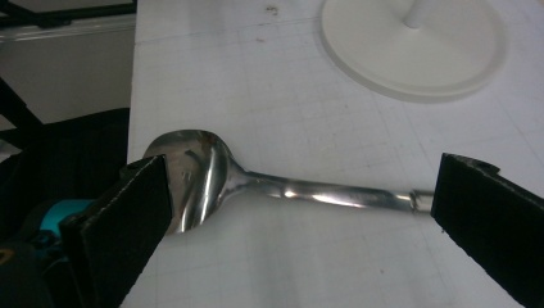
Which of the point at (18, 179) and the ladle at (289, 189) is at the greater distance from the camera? the point at (18, 179)
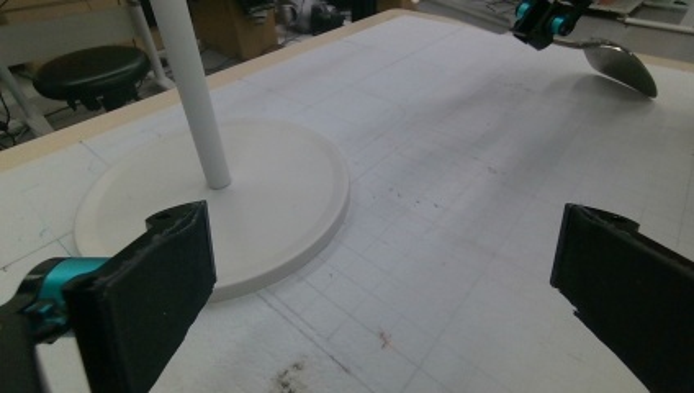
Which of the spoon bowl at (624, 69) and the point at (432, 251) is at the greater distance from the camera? the spoon bowl at (624, 69)
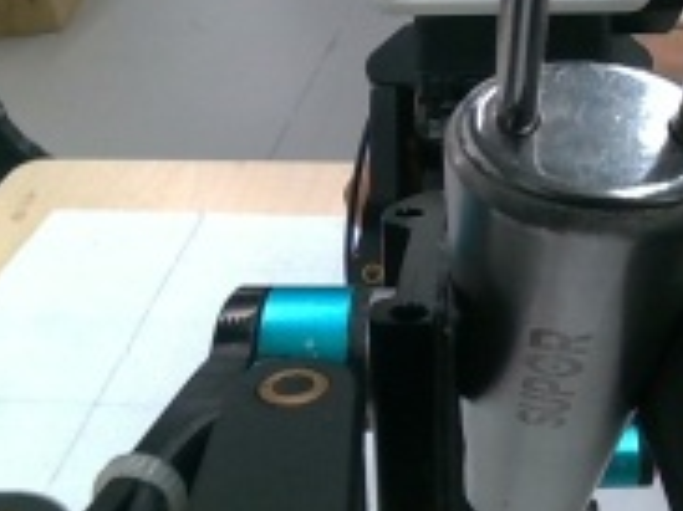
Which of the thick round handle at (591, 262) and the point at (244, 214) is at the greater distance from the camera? the point at (244, 214)
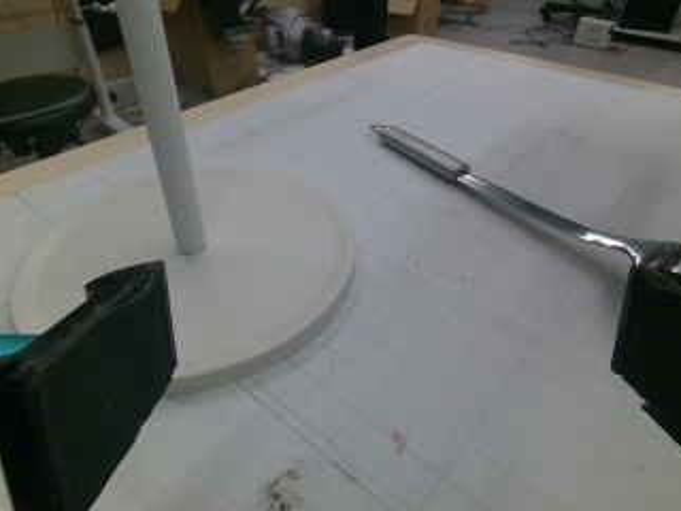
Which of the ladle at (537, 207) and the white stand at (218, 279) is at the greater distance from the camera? the ladle
